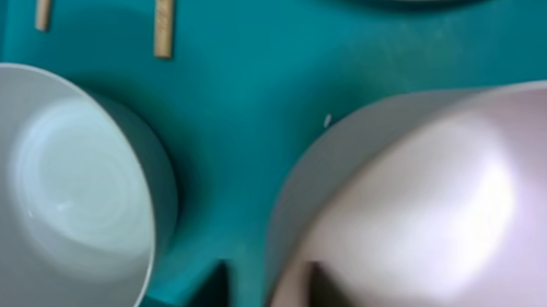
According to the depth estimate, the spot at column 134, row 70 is 6.7 inches from the camera.
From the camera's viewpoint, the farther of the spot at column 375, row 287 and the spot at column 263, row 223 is the spot at column 263, row 223.
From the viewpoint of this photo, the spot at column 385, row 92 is 6.0 inches away.
